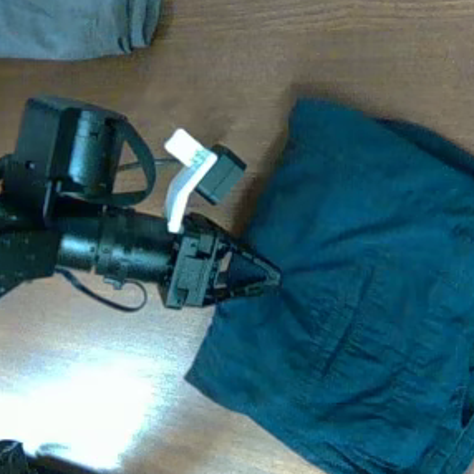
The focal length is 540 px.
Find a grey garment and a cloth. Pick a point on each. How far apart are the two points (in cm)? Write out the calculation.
Grey garment: at (30, 19), depth ≈ 60.7 cm
Cloth: at (377, 362), depth ≈ 45.0 cm
Gap in the image plane ≈ 51.5 cm
Depth gap = 60.7 − 45.0 = 15.7 cm
Total distance = √(gap in the image plane² + depth gap²) = √(51.5² + 15.7²) = 53.8 cm
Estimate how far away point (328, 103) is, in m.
0.469
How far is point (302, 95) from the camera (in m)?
0.500
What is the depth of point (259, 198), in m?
0.518
